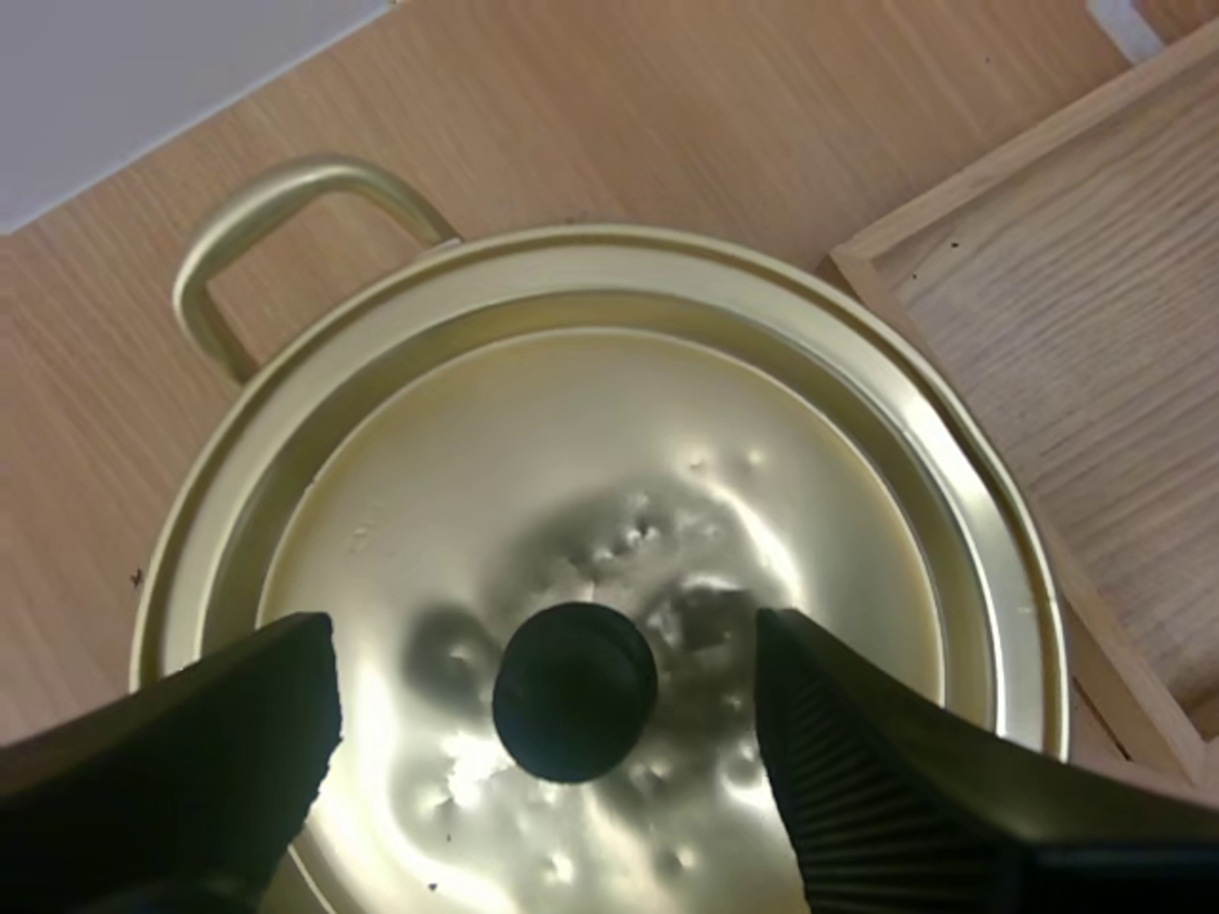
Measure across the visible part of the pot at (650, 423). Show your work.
Real span: about 16.5 cm
Edge pixels: (173, 515), (1058, 615)
Apparent span = sqrt((1058 - 173)^2 + (615 - 515)^2) = 891 px
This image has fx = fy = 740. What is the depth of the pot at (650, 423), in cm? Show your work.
Distance from the camera = focal length * real span / apparent span = 740 * 16.5 / 891 = 13.7 cm
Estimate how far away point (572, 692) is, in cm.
10.8
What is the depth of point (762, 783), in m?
0.13
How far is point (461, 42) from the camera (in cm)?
23.1
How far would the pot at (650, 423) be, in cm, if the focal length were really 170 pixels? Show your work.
Distance from the camera = focal length * real span / apparent span = 170 * 16.5 / 891 = 3.1 cm
